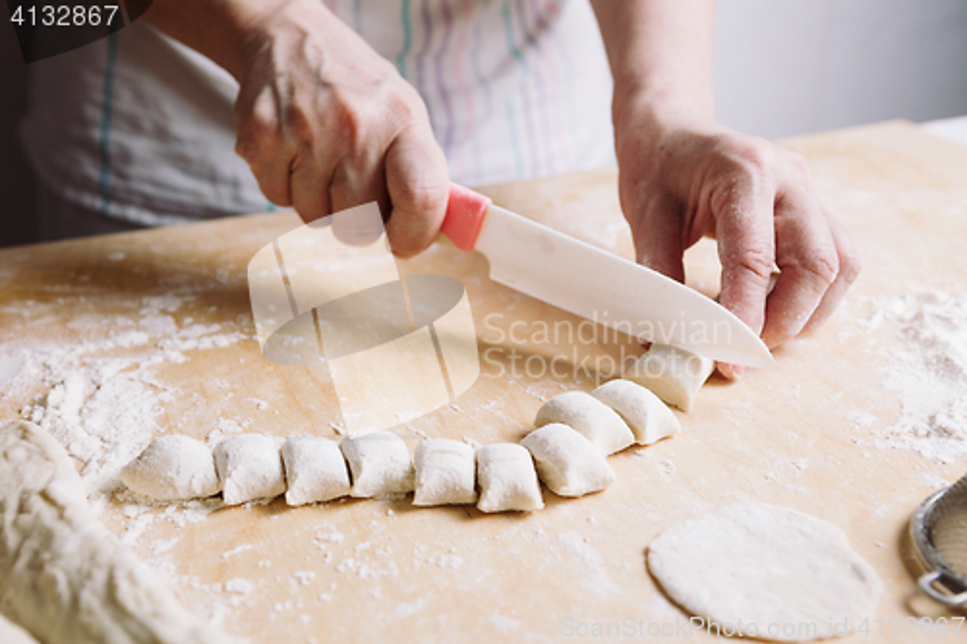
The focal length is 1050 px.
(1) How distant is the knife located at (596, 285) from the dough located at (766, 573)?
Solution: roughly 15.8 cm
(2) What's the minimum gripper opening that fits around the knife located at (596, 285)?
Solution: 3.1 cm or so.
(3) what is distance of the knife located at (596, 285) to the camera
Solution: It's 47.6 cm away.
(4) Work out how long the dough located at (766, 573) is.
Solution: Best guess, 8.3 cm.
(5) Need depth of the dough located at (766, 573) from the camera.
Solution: 36.8 cm or so.
